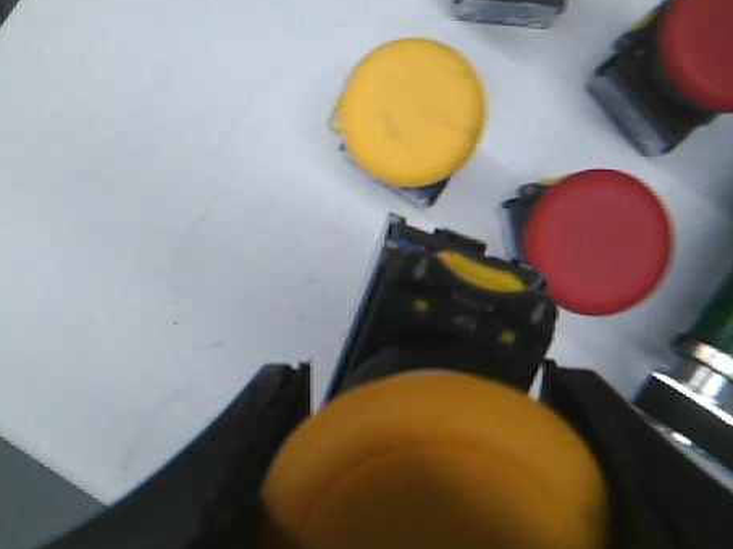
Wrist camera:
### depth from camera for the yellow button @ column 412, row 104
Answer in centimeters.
20.4 cm.

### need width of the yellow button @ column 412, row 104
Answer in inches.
1.5 in.

